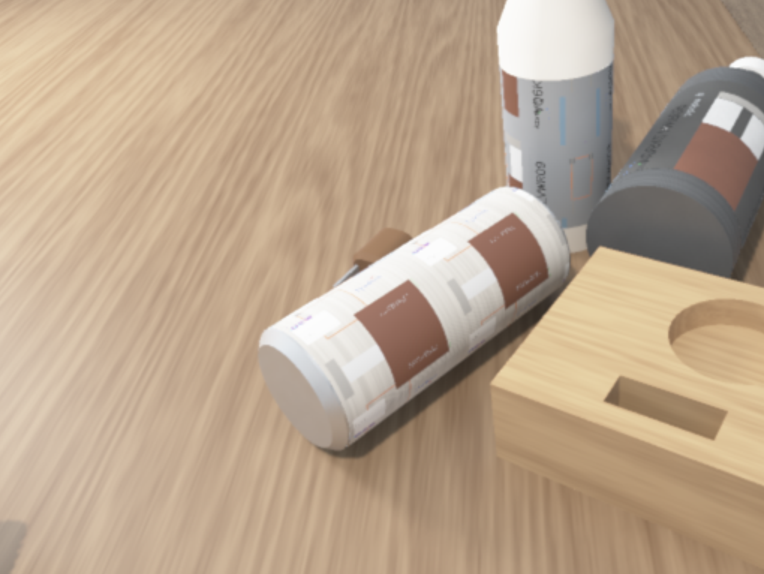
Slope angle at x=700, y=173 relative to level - 21°
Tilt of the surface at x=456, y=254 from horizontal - 21°
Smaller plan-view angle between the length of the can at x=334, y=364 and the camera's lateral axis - 41°
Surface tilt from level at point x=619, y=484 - 90°
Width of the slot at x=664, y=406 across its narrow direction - 14 mm
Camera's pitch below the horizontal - 36°
